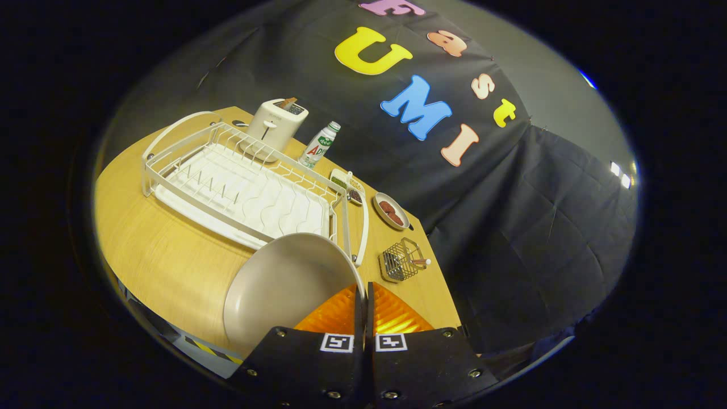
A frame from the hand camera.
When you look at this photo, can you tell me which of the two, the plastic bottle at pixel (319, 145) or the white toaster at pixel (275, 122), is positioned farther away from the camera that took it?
the plastic bottle
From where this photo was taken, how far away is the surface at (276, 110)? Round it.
about 34 centimetres
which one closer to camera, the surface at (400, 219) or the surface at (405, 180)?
the surface at (400, 219)
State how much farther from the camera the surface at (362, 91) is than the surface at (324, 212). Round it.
about 22 centimetres
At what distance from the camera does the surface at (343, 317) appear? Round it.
about 9 centimetres
